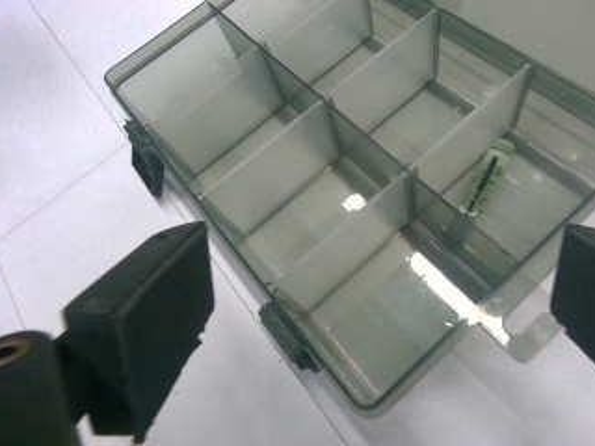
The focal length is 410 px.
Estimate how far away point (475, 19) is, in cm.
21.8
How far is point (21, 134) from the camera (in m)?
0.249
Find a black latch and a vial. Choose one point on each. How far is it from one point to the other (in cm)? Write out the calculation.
Black latch: pixel (147, 162), depth ≈ 18.6 cm
Vial: pixel (495, 160), depth ≈ 17.4 cm
Gap across the image ≈ 15.6 cm
Depth gap = 18.6 - 17.4 = 1.2 cm
Total distance = sqrt(gap across the image^2 + depth gap^2) = sqrt(15.6^2 + 1.2^2) = 15.6 cm
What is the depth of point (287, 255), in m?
0.183
